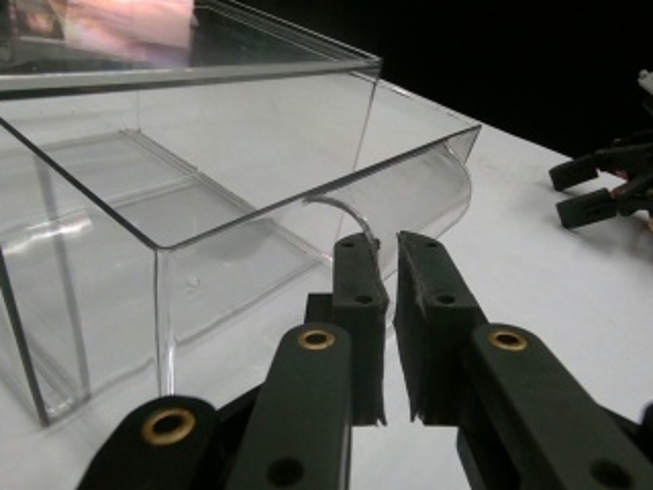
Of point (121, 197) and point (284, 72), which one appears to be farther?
point (121, 197)

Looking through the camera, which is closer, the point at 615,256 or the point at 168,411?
the point at 168,411

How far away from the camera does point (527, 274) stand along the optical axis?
29.3 centimetres

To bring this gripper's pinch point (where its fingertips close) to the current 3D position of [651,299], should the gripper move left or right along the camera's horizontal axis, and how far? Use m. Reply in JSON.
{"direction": "right", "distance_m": 0.216}

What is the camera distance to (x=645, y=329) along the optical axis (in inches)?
10.63

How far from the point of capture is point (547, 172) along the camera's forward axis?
0.476 m

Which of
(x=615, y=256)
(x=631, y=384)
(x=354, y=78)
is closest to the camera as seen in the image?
(x=354, y=78)

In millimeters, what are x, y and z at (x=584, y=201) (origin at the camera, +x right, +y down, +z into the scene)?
(206, -35, 346)

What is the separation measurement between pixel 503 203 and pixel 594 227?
8.5 cm

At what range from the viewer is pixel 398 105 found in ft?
0.667

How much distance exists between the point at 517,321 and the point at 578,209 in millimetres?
157

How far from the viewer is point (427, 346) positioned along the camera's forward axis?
78 mm

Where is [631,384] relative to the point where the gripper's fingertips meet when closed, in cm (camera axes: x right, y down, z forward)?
(14.7, 6.6, 11.3)

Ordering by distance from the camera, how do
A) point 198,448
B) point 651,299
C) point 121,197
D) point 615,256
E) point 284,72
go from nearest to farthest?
point 198,448
point 284,72
point 121,197
point 651,299
point 615,256

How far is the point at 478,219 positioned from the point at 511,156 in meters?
0.190

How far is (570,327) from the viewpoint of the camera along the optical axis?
254 millimetres

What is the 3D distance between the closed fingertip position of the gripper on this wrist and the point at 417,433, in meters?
0.097

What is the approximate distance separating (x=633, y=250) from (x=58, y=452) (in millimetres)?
410

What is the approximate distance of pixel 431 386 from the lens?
0.079 meters

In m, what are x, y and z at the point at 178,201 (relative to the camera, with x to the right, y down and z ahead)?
(-0.090, -0.027, 0.274)

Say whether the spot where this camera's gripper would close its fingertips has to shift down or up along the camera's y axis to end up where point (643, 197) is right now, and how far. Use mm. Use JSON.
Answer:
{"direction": "up", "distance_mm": 44}

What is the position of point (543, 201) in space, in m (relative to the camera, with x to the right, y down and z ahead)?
(0.202, -0.041, 0.404)

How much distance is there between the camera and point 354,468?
0.526 feet

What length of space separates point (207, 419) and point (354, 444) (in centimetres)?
12.6

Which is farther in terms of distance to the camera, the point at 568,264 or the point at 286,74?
the point at 568,264

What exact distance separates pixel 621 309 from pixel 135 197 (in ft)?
1.035

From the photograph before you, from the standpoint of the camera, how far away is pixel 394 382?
0.196 metres
